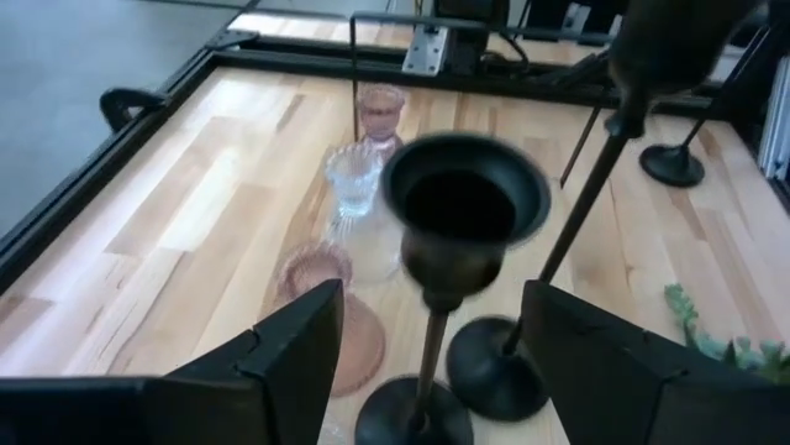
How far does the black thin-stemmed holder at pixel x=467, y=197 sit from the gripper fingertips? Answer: The fingertips are 3.1 cm from the black thin-stemmed holder at pixel x=467, y=197.
